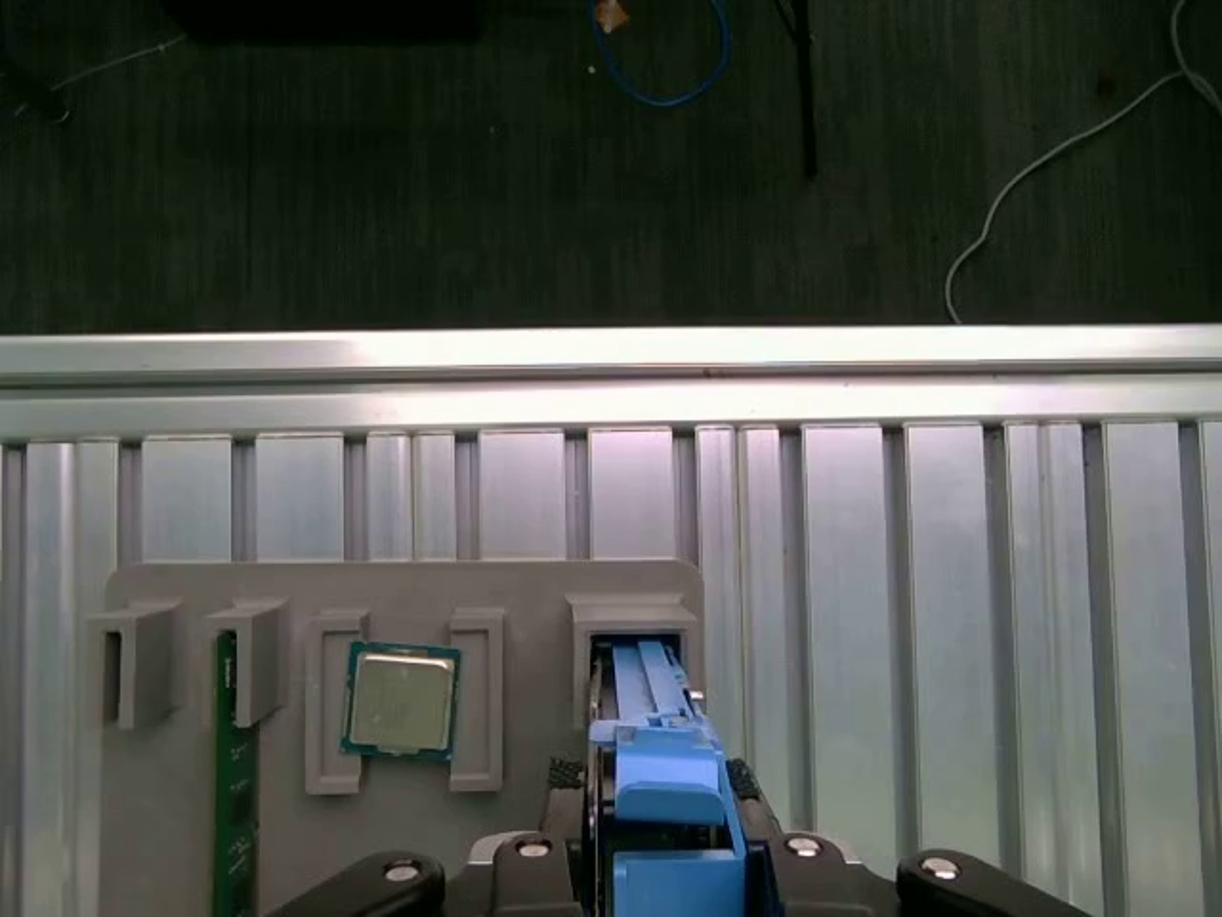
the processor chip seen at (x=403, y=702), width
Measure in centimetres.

The processor chip seen at (x=403, y=702): about 3.6 cm.

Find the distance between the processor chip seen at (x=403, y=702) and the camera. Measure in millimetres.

About 248 mm.

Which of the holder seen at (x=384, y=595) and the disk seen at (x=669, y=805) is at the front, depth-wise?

the disk

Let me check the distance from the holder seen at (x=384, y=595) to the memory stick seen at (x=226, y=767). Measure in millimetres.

~71 mm

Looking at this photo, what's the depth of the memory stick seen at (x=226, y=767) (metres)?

Close to 0.236 m.

